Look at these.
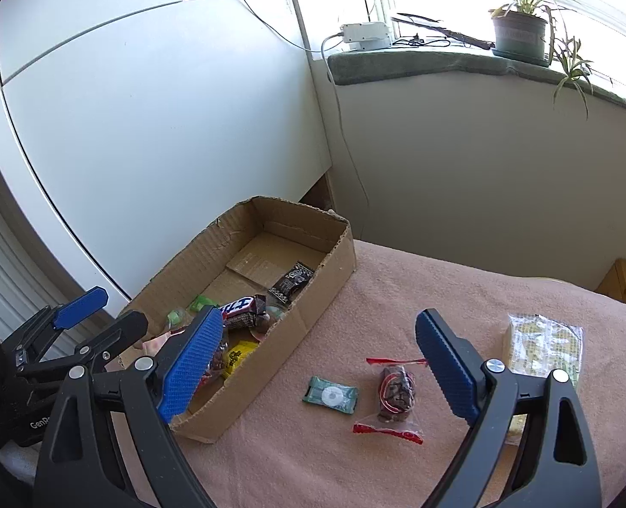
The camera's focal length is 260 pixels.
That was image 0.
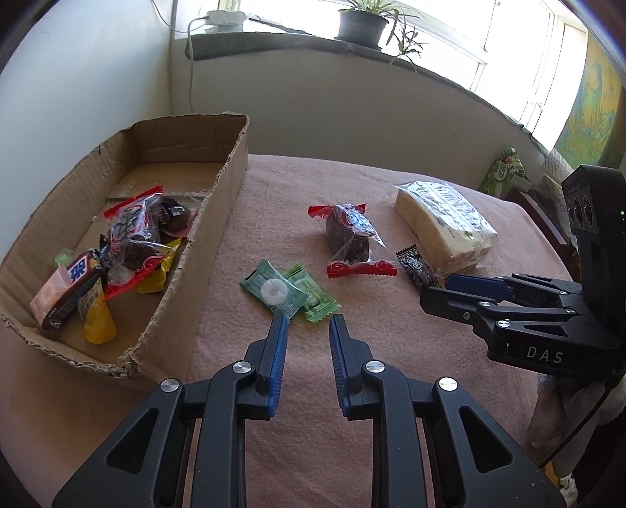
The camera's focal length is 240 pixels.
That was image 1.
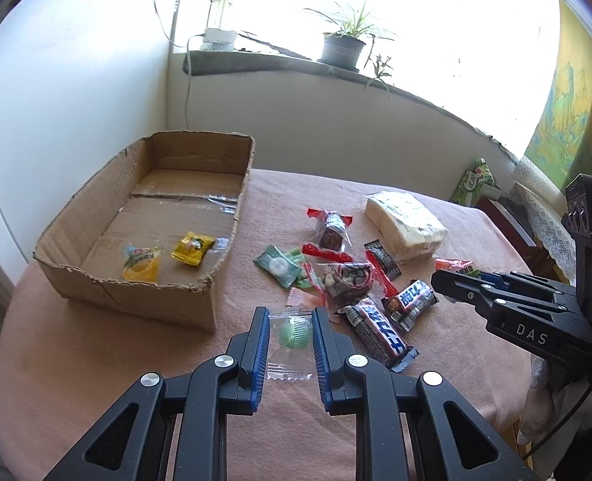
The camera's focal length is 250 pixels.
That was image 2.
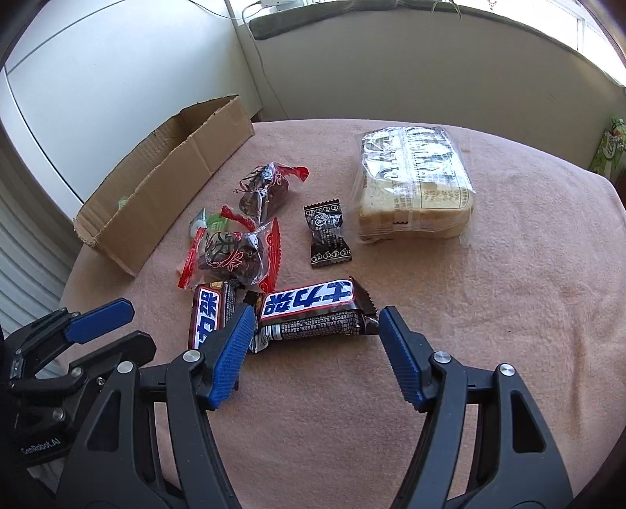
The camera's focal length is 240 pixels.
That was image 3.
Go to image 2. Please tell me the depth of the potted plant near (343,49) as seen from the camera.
22.2 in
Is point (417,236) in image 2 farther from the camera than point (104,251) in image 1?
Yes
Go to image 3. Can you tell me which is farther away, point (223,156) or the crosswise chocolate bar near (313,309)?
Point (223,156)
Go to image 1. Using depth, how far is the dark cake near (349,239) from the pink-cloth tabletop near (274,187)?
4.4 in
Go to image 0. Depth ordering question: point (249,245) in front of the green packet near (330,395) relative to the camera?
No
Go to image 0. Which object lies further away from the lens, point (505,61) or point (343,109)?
Point (343,109)
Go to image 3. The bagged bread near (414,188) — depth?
5.2 in
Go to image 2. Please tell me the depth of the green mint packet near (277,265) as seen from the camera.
8.9 in
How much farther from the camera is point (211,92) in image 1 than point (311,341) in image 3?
13.5 in
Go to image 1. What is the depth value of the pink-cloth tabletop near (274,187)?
9.3 in
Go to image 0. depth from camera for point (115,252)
11.6 in
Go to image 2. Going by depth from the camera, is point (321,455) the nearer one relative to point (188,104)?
Yes
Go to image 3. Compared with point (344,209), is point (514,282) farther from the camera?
No
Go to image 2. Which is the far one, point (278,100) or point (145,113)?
Point (278,100)
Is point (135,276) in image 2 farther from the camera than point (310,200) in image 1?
No
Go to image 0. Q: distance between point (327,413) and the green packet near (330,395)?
0.6 in
